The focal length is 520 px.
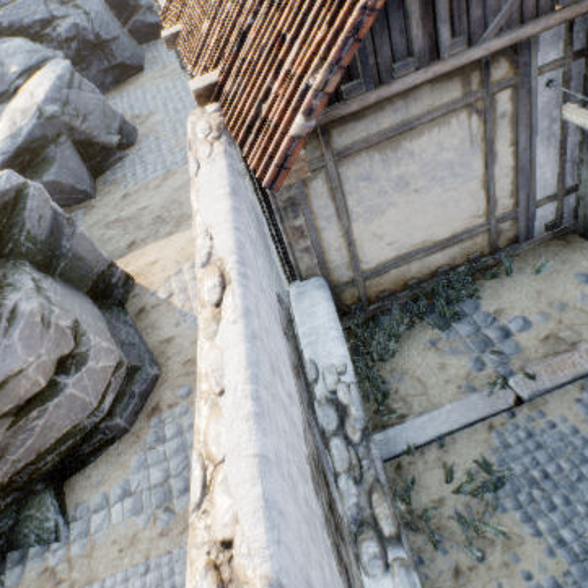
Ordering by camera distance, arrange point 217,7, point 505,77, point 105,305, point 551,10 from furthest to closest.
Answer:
point 105,305 > point 217,7 > point 505,77 > point 551,10

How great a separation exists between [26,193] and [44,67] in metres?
7.03

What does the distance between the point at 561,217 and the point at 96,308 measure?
20.7 ft

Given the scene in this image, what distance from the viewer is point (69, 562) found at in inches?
224

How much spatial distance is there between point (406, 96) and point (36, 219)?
536 centimetres

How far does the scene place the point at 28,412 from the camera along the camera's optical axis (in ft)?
18.3

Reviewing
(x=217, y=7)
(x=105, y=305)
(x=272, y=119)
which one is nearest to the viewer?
(x=272, y=119)

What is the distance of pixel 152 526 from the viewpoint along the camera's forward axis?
227 inches

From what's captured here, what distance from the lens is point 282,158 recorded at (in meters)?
4.19

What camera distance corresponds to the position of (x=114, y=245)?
9797mm

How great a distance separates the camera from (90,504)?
610 cm

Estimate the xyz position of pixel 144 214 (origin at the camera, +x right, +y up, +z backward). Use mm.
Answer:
(-3112, 1670, -10331)

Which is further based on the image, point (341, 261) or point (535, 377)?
point (341, 261)

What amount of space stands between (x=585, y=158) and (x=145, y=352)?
6061mm

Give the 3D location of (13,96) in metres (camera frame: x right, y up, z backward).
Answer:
(-7.09, 4.99, -11.94)

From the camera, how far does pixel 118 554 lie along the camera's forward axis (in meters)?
5.63

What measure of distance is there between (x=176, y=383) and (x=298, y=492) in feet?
13.9

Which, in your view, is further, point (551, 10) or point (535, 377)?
point (535, 377)

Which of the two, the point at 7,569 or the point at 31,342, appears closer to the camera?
the point at 31,342

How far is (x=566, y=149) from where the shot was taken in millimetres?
6333

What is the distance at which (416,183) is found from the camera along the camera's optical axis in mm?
5973

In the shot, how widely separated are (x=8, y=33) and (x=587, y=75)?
54.8ft

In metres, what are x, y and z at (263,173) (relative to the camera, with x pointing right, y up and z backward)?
(-0.28, 1.06, -4.42)
